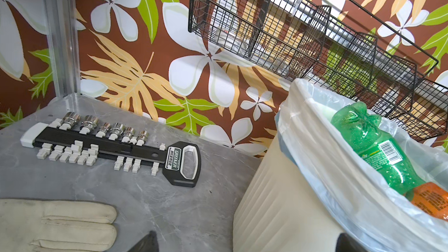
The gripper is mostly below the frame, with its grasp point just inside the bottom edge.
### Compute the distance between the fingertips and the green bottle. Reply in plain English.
The fingertips are 253 millimeters from the green bottle.

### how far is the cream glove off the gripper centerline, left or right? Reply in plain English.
Probably 266 millimeters left.

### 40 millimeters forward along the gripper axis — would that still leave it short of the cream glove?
Yep.

